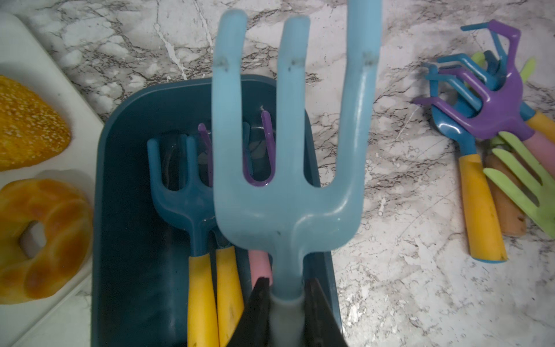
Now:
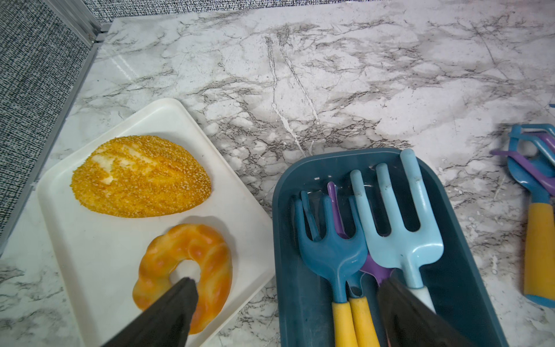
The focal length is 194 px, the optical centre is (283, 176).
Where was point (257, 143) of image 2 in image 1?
[134, 78]
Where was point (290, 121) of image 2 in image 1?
[176, 48]
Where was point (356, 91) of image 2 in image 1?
[264, 9]
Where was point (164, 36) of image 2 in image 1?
out of view
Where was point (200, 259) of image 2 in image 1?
[42, 219]
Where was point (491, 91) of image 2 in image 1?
[420, 12]
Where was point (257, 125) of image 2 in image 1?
[134, 53]
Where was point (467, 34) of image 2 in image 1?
out of view
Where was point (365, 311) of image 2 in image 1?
[226, 262]
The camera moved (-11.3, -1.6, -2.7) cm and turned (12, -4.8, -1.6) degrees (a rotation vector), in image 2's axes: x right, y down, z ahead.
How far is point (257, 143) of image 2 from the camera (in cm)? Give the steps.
Match in image 1: (134, 78)
Lens distortion: small
Corrected for the turn = (134, 78) rotated by (-12, 4.8, 1.6) degrees = (170, 125)
Parallax in x = 170 - 257 = -87 px
Pixels from centre = 170 - 283 = -113 px
Depth = (focal length × move right - pixels from centre × move ahead) / parallax = (194 × (-11.3) - (-113) × (-2.7)) / (-87) = (-2192.2 - 305.1) / (-87) = -2497.3 / (-87) = 28.7 cm
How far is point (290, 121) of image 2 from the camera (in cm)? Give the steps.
Match in image 1: (176, 48)
Lens distortion: small, but non-square pixels can throw off triangulation
Estimated depth ≈ 29.4 cm
